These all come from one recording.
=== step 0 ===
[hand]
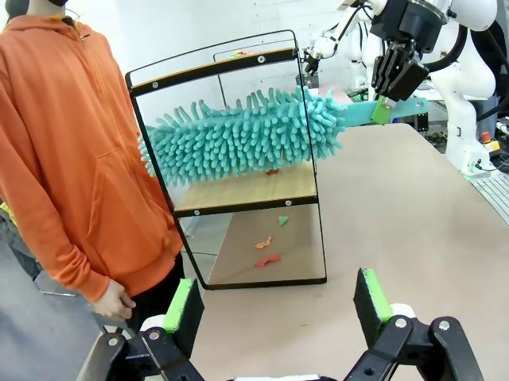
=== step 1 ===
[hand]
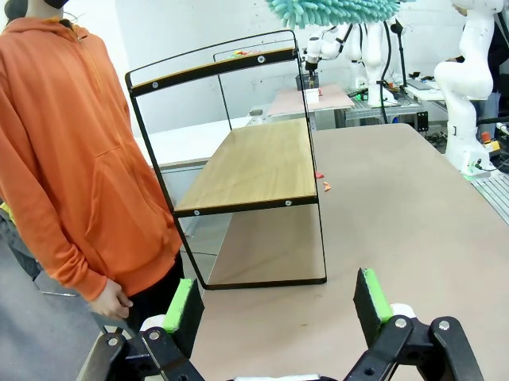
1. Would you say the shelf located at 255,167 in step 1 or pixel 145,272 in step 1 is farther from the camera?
Pixel 145,272 in step 1 lies farther out.
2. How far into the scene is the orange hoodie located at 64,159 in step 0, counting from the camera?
Roughly 482 millimetres from the viewpoint.
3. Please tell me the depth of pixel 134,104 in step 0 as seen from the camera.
I'd say 326 millimetres.
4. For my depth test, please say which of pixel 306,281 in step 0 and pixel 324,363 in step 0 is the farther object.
Pixel 306,281 in step 0 is further.
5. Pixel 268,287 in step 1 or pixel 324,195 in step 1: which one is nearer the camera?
That's pixel 268,287 in step 1.
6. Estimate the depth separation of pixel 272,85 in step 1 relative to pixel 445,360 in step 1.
Just about 3286 millimetres.
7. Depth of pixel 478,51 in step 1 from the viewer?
Pixel 478,51 in step 1 sits about 653 millimetres away.
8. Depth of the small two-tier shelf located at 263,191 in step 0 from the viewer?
About 392 millimetres from the camera.
